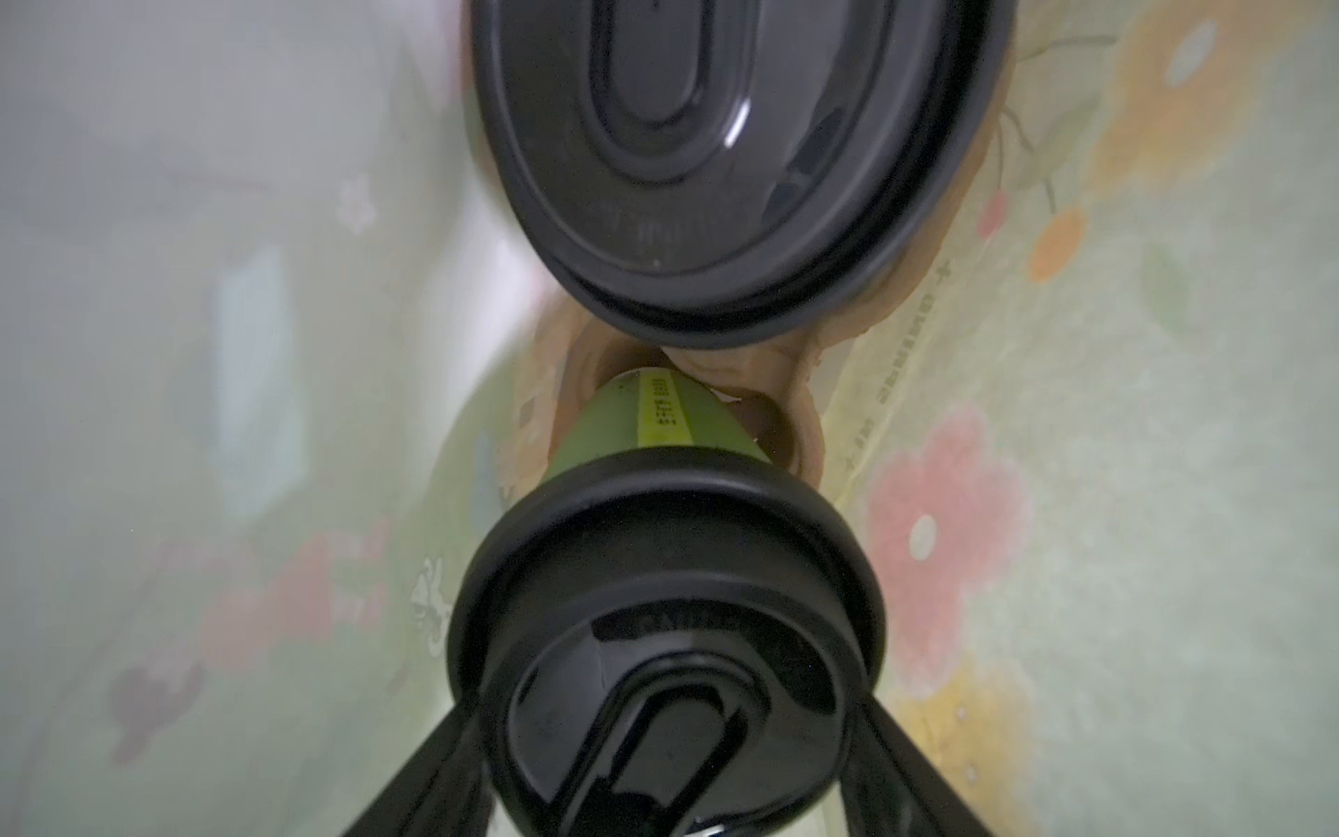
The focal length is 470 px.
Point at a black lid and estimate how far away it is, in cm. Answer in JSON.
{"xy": [667, 635], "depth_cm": 7.3}
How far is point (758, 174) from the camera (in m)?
0.069
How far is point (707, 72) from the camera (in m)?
0.067
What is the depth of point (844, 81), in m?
0.062
